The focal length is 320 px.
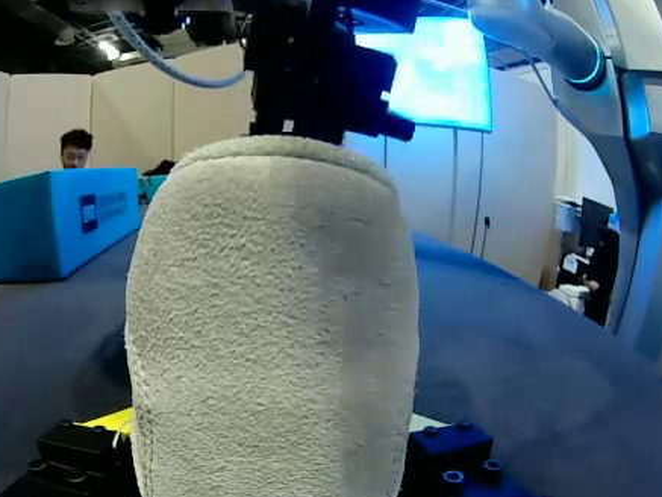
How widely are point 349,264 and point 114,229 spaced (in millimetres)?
572

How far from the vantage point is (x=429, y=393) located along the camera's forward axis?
176mm

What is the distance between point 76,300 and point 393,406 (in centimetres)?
33.0

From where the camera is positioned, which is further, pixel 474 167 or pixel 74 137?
pixel 474 167

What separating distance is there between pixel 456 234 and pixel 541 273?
991mm

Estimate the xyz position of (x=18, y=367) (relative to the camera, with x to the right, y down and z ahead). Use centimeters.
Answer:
(-21.3, 7.8, 13.0)

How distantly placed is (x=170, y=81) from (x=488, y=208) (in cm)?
265.4

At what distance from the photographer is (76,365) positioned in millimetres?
152

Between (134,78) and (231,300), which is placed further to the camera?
(134,78)

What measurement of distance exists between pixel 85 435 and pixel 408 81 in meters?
1.841

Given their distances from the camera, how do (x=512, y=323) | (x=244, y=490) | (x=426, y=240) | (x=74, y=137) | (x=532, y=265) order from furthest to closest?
1. (x=532, y=265)
2. (x=74, y=137)
3. (x=426, y=240)
4. (x=512, y=323)
5. (x=244, y=490)

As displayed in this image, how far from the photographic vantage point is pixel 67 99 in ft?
5.676

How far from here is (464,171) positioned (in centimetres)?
229.1

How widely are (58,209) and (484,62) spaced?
1.804 m

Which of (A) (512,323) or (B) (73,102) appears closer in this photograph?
(A) (512,323)

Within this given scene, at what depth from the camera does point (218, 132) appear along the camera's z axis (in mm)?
2129

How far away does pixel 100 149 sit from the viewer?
206.9 cm

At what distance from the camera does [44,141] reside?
5.271ft

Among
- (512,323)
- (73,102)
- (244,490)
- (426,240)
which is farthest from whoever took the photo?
(73,102)

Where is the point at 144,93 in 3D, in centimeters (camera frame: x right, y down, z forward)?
(-139.4, -130.3, 203.0)

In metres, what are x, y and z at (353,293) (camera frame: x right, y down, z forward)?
(0.004, 0.007, 0.050)

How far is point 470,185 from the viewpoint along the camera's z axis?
2.314m

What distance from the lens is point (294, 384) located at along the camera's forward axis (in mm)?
44
